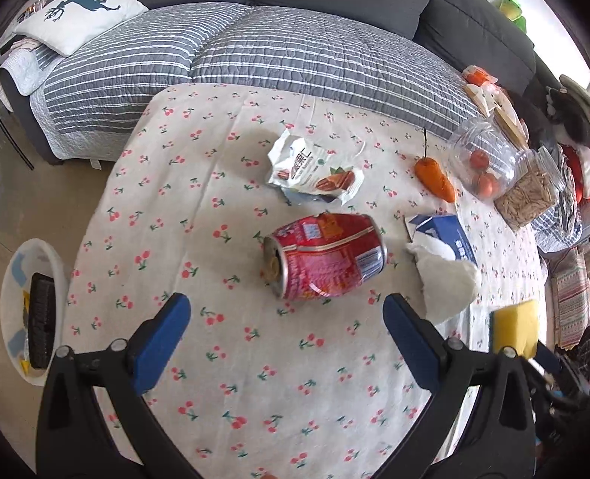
### How far off is the spot at (247, 204) from whoever took this picture?
20.2cm

### I need to know: is the spot at (264, 90) over 55cm from the camera?
no

### Camera distance of the spot at (352, 376)?
16.0cm

### How far is the spot at (252, 180) from me, looking through this camera?
21.2cm

### Report the depth value at the spot at (468, 267).
15.9cm

### Tell me how far into the scene the spot at (159, 275) sits, measured from the camera.
16.3cm

### Camera distance of the spot at (110, 245)?
16.4cm

